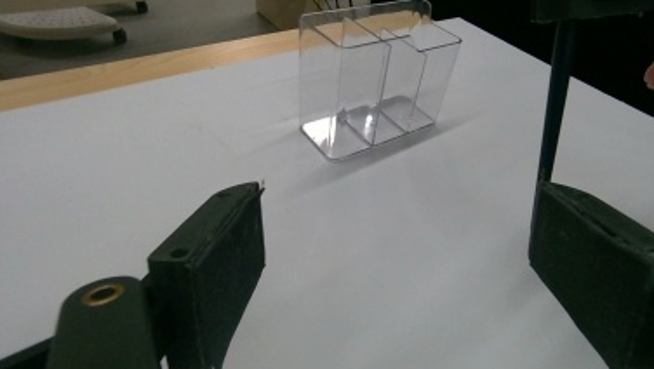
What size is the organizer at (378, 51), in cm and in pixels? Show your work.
Real span ≈ 13.5 cm
Edges: (300, 89), (453, 68)
Span in the image = √((453 - 300)² + (89 - 68)²) = 154 px
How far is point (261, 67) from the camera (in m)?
0.417
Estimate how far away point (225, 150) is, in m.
0.314
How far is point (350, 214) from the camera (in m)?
0.278
